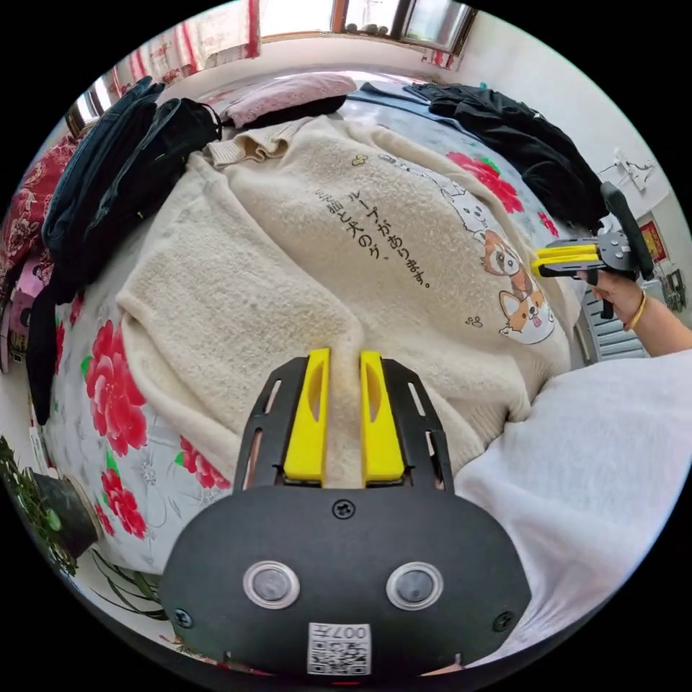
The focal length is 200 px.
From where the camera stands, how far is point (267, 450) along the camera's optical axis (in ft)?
0.214

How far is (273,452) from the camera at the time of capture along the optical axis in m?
0.065

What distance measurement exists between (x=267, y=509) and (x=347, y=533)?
0.023 meters

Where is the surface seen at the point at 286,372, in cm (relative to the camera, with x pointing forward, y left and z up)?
(10.1, 3.2, -1.1)

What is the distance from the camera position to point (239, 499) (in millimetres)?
45

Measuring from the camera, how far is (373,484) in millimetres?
63

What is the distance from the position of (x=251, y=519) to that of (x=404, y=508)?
0.140 feet

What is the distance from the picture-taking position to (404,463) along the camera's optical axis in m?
0.064

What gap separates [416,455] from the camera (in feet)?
0.217

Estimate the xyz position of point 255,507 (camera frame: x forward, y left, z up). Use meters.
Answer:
(0.044, 0.027, -0.044)

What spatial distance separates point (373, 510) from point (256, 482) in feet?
0.128

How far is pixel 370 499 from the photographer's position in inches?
1.88

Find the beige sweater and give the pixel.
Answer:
[404,216]

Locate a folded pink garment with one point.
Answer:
(288,90)

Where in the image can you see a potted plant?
(43, 497)

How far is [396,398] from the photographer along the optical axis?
8.9 cm
